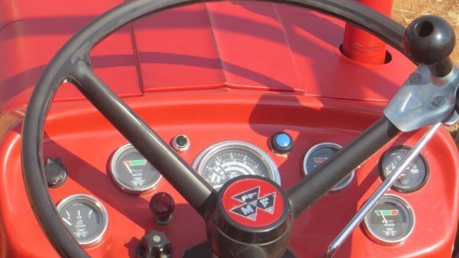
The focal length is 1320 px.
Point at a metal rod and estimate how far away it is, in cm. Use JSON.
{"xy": [377, 195], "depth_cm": 127.3}
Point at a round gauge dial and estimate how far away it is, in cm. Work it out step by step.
Position in the image: (234, 163)
Edges: (194, 162), (276, 165)
Apparent size = sqrt((276 - 194)**2 + (165 - 162)**2) = 82 px
Physical size ~ 8.5 cm
Depth = focal length * physical size / apparent size = 1320 * 8.5 / 82 = 136.8 cm
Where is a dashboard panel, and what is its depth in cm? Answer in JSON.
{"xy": [234, 126], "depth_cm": 141.1}
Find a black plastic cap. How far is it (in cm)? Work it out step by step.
Position in the image: (429, 40)
Edges: (405, 47), (454, 33)
Apparent size = sqrt((454 - 405)**2 + (47 - 33)**2) = 51 px
Physical size ~ 4.8 cm
Depth = focal length * physical size / apparent size = 1320 * 4.8 / 51 = 124.2 cm
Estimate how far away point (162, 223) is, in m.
1.330
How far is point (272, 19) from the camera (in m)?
1.558
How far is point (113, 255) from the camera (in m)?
1.320
